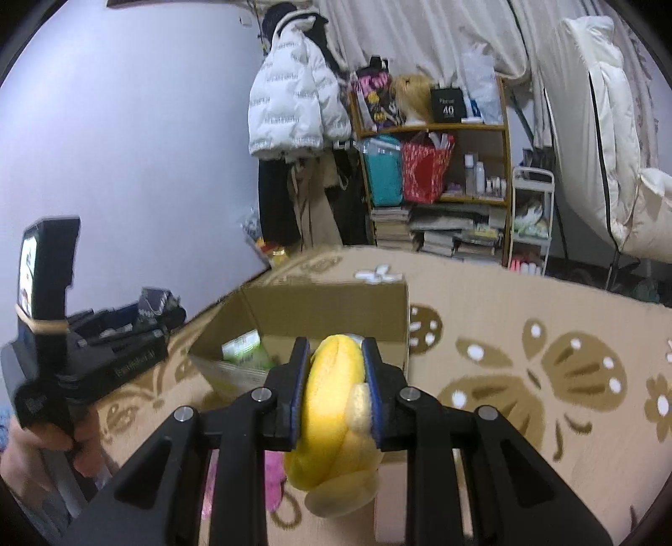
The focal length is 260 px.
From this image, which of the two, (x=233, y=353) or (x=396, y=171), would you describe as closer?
(x=233, y=353)

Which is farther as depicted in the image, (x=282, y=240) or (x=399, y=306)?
(x=282, y=240)

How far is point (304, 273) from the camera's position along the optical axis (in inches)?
25.59

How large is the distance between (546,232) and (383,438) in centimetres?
115.7

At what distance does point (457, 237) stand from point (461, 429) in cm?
119.9

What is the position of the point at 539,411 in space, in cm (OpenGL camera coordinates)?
(24.6, -16.0, -20.9)

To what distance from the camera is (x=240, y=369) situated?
0.23 metres

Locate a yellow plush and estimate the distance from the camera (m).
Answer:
(336, 403), 0.085 m

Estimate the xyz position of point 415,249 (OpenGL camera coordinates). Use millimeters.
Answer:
(398, 144, -1242)

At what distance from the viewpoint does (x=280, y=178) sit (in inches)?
45.34

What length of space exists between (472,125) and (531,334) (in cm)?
90.3

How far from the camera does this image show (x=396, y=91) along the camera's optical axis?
94.2 cm

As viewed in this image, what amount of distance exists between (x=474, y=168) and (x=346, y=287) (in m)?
1.01

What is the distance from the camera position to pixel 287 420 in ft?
0.23

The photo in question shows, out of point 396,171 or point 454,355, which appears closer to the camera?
point 454,355

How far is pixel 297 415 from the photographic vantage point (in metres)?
0.07

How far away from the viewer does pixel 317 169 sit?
3.917ft

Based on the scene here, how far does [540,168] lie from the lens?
0.71m
